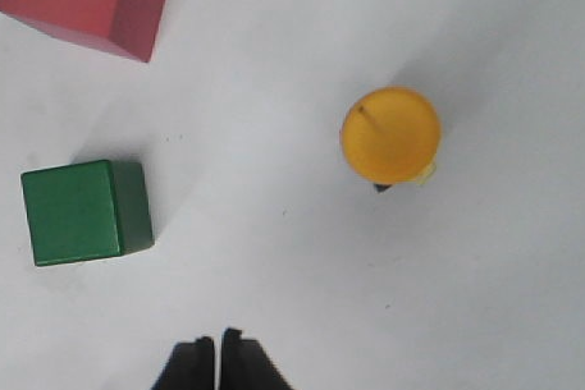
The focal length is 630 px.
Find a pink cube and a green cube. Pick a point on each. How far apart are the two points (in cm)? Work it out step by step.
Pink cube: pixel (101, 4), depth ≈ 28.5 cm
Green cube: pixel (87, 209), depth ≈ 30.7 cm
Difference across the image ≈ 9.1 cm
Depth difference = 30.7 − 28.5 = 2.2 cm
Distance = √(difference across the image² + depth difference²) = √(9.1² + 2.2²) = 9.4 cm
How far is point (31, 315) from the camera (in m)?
0.37
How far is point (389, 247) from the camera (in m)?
0.32
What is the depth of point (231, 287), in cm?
34.5
